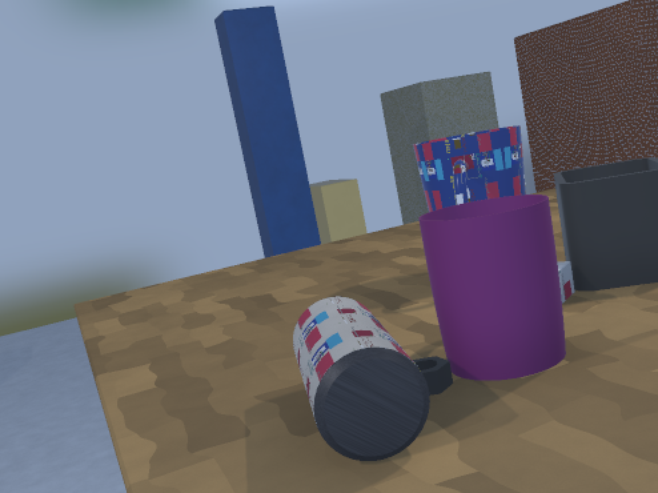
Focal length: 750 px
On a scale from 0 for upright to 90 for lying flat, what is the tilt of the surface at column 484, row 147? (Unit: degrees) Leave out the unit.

3

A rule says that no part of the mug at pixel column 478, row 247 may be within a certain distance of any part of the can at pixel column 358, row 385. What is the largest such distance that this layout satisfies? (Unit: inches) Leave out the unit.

1.2

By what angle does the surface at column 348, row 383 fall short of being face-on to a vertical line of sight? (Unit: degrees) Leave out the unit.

90

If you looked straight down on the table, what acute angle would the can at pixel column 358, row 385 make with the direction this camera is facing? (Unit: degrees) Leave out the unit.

5

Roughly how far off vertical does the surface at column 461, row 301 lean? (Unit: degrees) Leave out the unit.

2

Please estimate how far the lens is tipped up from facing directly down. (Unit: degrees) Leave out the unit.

82

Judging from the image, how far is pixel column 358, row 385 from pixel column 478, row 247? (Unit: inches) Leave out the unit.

4.4

